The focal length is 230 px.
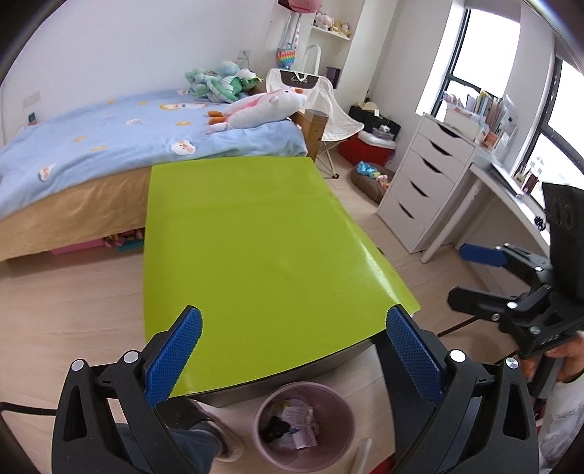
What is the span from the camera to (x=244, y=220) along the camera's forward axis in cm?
43.9

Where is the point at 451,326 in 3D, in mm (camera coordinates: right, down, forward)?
(748, 380, 835)

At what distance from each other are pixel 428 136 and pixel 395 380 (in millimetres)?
1045

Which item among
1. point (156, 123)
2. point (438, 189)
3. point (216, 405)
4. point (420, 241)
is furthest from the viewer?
point (420, 241)

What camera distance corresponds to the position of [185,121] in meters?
0.752

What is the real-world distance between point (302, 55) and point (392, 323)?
1.771 m

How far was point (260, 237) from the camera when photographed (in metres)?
0.417

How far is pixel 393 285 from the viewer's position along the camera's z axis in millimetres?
411

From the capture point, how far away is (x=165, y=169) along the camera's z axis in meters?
0.508

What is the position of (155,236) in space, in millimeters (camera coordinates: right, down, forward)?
(-263, -20, 364)

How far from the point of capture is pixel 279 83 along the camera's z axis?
118.0cm

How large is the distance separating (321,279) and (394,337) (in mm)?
282

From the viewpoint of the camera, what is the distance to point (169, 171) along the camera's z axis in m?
0.505

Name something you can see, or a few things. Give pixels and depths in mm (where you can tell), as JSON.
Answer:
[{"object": "red box", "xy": [369, 148], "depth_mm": 1578}, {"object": "pink trash bin", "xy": [305, 425], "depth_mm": 454}, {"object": "bed", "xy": [110, 139]}, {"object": "green table", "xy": [256, 237], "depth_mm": 415}]

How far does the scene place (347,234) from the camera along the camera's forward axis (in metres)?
0.483

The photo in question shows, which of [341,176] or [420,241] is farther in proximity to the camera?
[341,176]

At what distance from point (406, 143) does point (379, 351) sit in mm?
1684

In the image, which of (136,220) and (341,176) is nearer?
(136,220)
